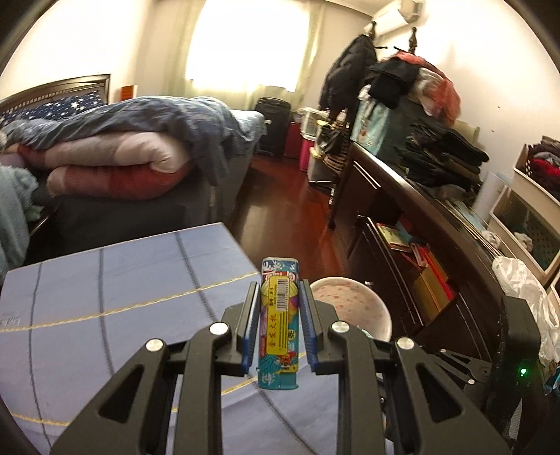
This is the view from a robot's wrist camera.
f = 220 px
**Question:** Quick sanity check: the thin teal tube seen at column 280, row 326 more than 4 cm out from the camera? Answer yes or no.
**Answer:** yes

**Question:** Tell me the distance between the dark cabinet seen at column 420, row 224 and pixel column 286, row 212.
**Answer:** 108.8 cm

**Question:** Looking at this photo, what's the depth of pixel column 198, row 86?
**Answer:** 227.2 cm

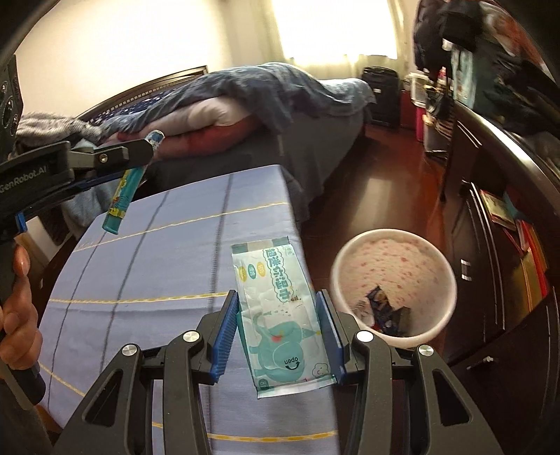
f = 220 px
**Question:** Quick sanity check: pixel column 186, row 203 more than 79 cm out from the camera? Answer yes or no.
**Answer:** no

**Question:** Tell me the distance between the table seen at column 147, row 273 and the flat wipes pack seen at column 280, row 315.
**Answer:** 25.6 cm

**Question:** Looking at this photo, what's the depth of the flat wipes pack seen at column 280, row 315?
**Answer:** 10.8 cm

